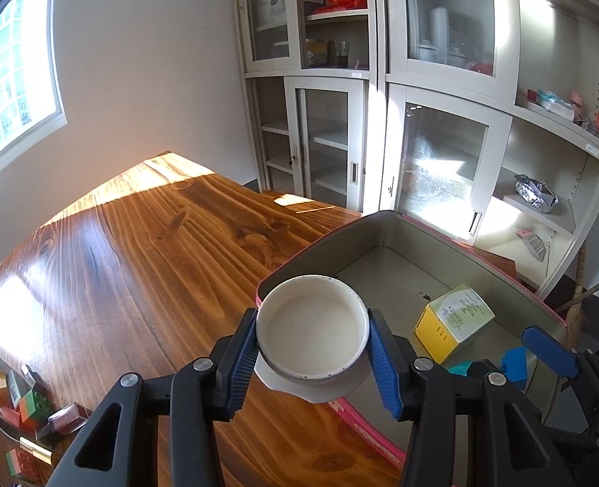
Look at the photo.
If I drew a straight line from the pink tin box seen at (356, 227) to the white round cup seen at (312, 331), how long would it be?
6.7 inches

Figure out whether the white round cup seen at (312, 331) or the pink tin box seen at (356, 227) is nearer the camera.
the white round cup

How much distance separates the camera from the surface at (111, 258)?
13.1 inches

how far away is the wooden table seen at (145, 261) from the camera in this shot
12.7 inches

What's the distance to the surface at (334, 374) from the camera position?
3.7 inches

Need the closer of the surface at (140, 180) and the surface at (332, 354) to the camera.
the surface at (332, 354)

